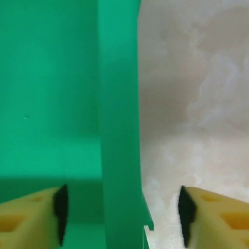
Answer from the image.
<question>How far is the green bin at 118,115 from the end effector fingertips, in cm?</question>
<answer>It measures 5.0 centimeters.</answer>
